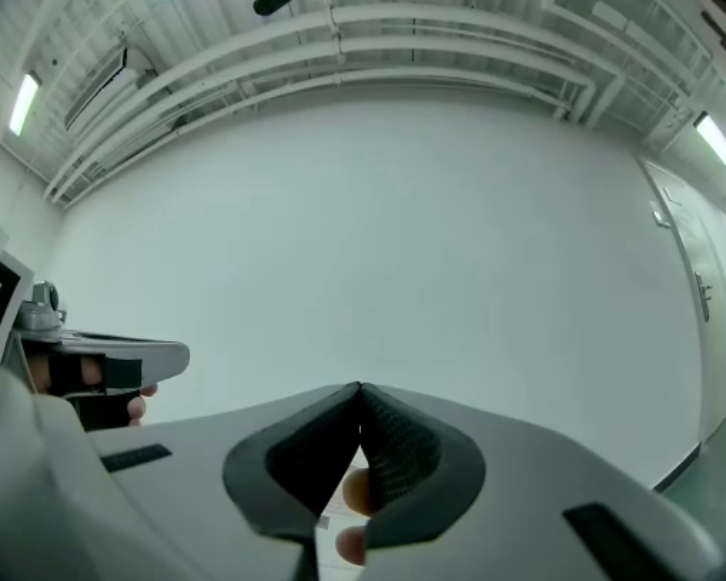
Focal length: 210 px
Q1. Distance between pixel 415,230 and pixel 527,376 please
(Unit: cm) Digits only.
A1. 57.5

Q2. By what amount is pixel 415,230 deeper than pixel 450,350 (cm)? Digits only.
A2. 12.1

Q3. How far from the camera would you say pixel 528,326 is (cm)? Digits only.
A3. 56.6

Q4. Distance of pixel 171,170 from camera < 200 cm? Yes or no?
A4. yes

Q5. From where this photo was taken, how far away is pixel 454,123 (cm)? Digits only.
A5. 85.4

Q6. I want to know how far pixel 350,204 is from pixel 528,326. (Unit: cm) Digits only.
A6. 72.7

Q7. Give the depth of pixel 527,376 relative to the camera. (Unit: cm) Digits only.
A7. 52.5

Q8. i need the depth for pixel 350,204
(Unit: cm) Digits only.
A8. 75.7

